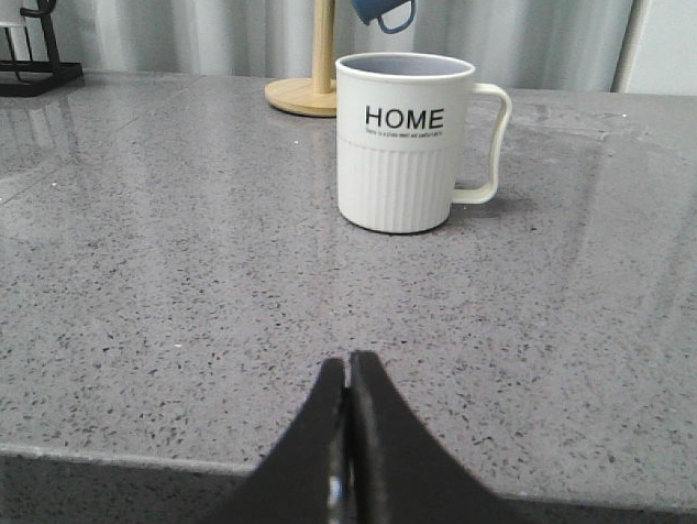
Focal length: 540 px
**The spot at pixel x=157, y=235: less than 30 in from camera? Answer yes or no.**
Yes

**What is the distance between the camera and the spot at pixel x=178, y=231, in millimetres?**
Roughly 331 mm

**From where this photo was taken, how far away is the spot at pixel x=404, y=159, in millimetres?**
Roughly 314 mm

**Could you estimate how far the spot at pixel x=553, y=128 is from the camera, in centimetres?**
Roughly 56.2 cm

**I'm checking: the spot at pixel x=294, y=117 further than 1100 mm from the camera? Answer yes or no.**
No

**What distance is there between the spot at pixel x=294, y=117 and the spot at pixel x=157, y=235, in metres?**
Roughly 0.285 m

